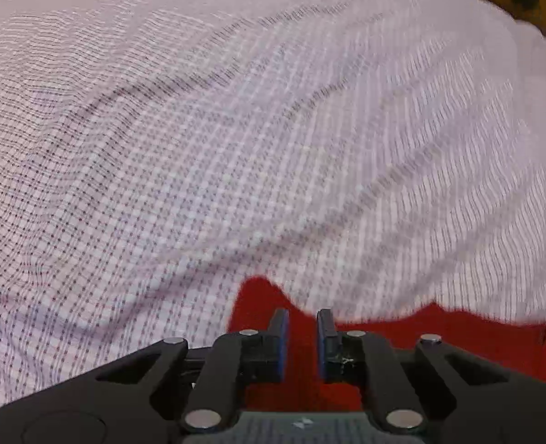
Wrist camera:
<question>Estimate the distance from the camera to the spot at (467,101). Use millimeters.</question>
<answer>393</answer>
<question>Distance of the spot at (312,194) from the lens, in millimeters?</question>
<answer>259</answer>
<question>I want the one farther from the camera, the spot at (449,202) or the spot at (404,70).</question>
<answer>spot at (404,70)</answer>
